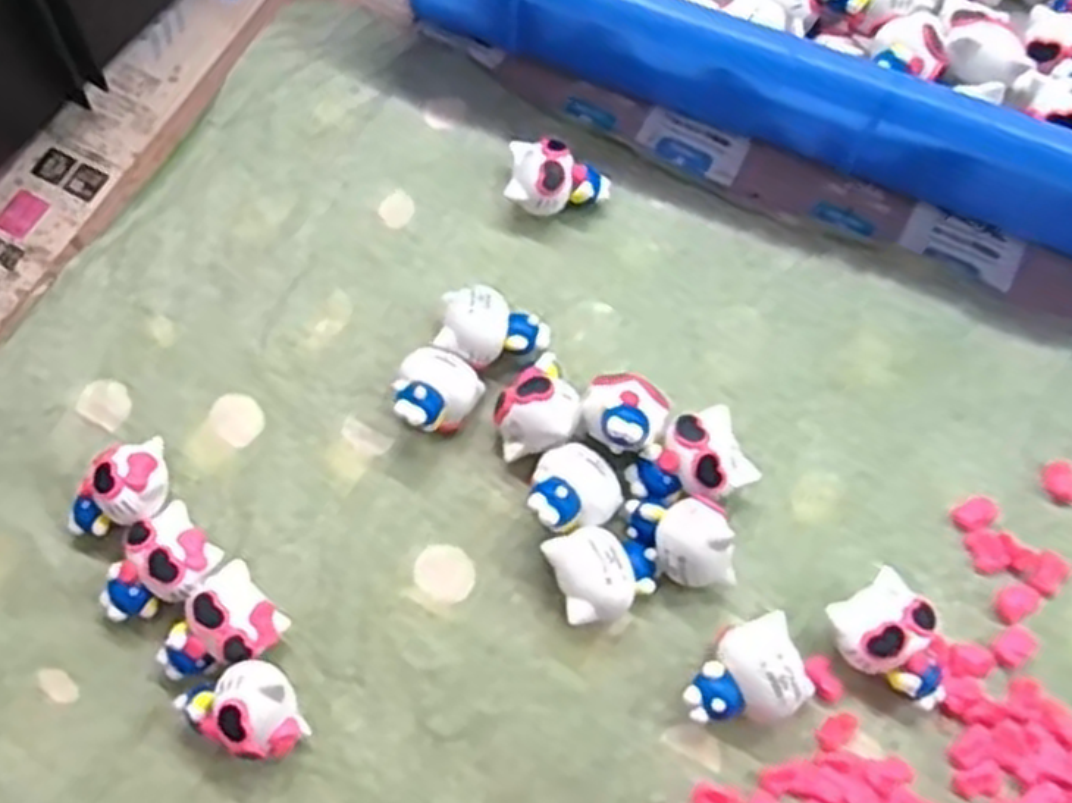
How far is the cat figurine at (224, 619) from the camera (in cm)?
30.6
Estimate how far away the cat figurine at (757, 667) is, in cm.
29.5
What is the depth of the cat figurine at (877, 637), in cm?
29.8
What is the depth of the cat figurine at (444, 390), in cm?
33.5
